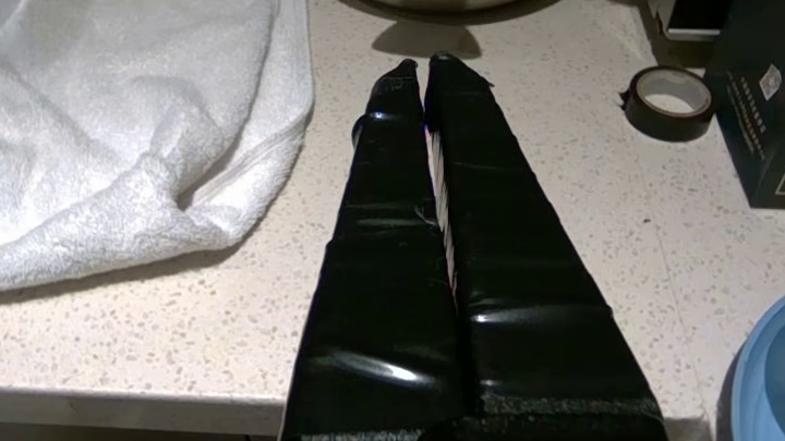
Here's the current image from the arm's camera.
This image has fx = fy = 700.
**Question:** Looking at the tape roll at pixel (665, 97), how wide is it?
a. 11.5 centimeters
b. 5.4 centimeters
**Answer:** b

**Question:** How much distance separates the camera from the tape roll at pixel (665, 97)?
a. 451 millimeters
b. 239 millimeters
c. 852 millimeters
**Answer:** a

